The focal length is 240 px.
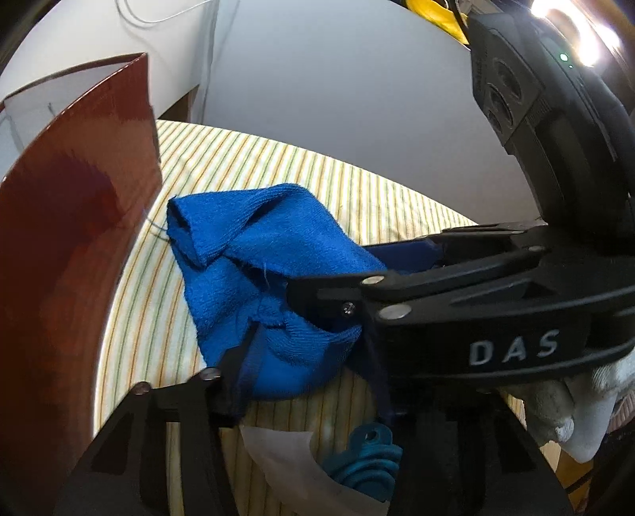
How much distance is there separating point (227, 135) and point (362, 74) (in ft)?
1.29

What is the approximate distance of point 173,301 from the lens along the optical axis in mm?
121

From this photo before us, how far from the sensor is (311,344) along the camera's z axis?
0.10 meters

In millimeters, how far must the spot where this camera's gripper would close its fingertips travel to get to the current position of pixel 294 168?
133

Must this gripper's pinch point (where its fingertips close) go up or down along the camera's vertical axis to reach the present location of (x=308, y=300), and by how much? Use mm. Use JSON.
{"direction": "up", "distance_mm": 20}

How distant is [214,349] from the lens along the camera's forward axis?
0.370ft

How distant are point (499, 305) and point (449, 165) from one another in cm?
67.6

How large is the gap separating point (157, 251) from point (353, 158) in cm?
57.6

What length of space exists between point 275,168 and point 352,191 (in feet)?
0.22

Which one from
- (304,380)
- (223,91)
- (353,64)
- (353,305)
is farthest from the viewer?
(223,91)

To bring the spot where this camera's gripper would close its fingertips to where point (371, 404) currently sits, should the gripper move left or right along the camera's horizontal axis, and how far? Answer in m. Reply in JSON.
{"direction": "right", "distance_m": 0.036}

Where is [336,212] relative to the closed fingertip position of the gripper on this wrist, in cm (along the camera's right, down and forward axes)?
(1.8, -7.5, 5.7)

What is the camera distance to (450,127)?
0.46 m

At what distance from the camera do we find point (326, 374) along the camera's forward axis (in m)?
0.11

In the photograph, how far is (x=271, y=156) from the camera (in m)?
0.19

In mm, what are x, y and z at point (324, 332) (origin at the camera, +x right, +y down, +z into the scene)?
(4, 29, 102)

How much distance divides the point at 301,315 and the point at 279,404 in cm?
5.4

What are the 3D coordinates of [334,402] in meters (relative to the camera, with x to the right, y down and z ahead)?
(0.012, 0.080, 0.126)

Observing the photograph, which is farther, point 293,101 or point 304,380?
point 293,101

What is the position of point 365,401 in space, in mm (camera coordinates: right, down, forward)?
(32, 84, 131)

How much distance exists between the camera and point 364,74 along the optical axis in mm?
394

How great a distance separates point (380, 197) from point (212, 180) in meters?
0.14

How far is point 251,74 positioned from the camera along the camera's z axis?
0.41 meters

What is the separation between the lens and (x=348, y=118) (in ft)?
1.63

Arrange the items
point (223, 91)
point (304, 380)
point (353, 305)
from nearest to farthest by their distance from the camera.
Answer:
1. point (353, 305)
2. point (304, 380)
3. point (223, 91)

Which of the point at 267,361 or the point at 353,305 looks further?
the point at 267,361

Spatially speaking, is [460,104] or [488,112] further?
[460,104]
